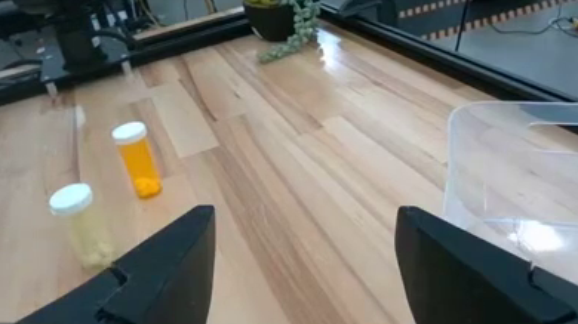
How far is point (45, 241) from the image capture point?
0.367 metres

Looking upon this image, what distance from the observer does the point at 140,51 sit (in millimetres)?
699

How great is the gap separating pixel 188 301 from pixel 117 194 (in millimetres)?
355

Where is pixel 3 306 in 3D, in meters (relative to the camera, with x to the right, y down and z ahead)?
(-0.192, 0.097, 0.312)

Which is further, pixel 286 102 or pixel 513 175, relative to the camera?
pixel 286 102

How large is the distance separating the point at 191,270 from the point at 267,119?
0.416 metres

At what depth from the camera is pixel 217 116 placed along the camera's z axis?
513 mm

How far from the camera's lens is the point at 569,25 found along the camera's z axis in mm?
2786

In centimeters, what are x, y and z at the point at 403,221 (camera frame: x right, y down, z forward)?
(2.4, 1.3, 10.3)

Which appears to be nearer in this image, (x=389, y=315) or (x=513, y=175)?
(x=389, y=315)

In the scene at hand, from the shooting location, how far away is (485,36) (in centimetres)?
284.7

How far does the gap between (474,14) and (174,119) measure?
3.133 metres

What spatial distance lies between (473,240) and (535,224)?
25.4 centimetres

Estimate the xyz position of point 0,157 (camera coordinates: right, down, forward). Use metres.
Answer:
(-0.318, -0.005, 0.507)

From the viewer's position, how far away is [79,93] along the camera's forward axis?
639 mm

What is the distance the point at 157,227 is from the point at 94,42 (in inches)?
16.56

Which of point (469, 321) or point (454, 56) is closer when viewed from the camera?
point (469, 321)

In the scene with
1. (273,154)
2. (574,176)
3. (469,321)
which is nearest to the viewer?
(469,321)

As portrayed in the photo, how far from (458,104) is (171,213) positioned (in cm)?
28.5

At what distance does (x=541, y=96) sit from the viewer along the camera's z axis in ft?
1.369

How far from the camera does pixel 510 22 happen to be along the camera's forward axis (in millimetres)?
2964

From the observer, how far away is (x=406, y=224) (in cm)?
10.1

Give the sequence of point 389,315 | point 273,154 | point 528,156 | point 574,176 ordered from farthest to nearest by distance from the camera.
1. point 273,154
2. point 528,156
3. point 574,176
4. point 389,315
